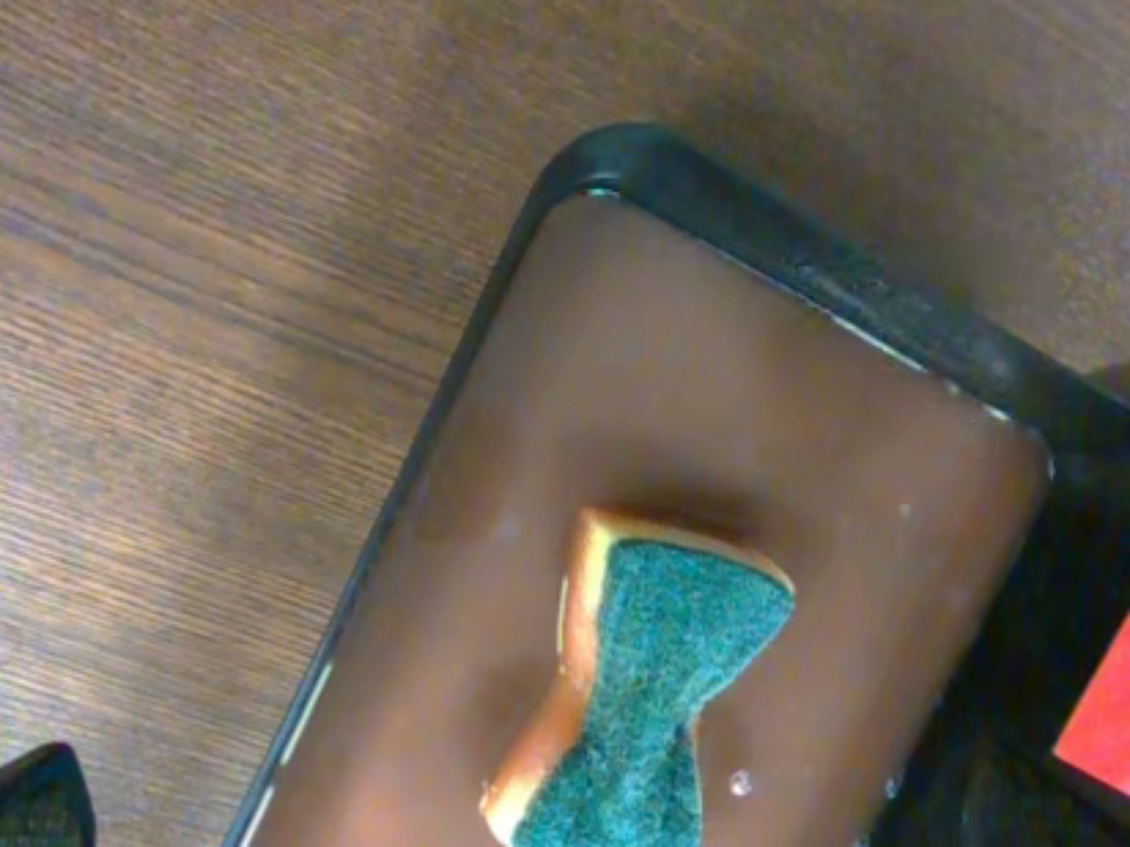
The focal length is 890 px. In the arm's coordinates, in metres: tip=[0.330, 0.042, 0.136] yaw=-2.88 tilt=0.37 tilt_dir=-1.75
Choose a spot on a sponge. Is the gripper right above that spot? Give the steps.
Sponge: pixel (676, 596)
Going straight down, the gripper lands at: (444, 533)
Error right in the image: about 0.056 m
Error up in the image: about -0.012 m
Image right, in the arm's axes = (cos(yaw), sin(yaw)) = (cos(-2.88), sin(-2.88)) = (-0.966, -0.259)
Image up, in the arm's axes = (-sin(yaw), cos(yaw)) = (0.259, -0.966)
Move = error right * image right + error up * image up = 0.056 * (-0.966, -0.259) + (-0.012) * (0.259, -0.966) = (-0.057, -0.003) m
Target = tip + move = (0.330, 0.042) + (-0.057, -0.003) = (0.273, 0.039) m
Length of the move = sqrt((-0.057)^2 + (-0.003)^2) = 0.057 m
Lined up (within 0.02 m)? 0.057 >= 0.02, so no
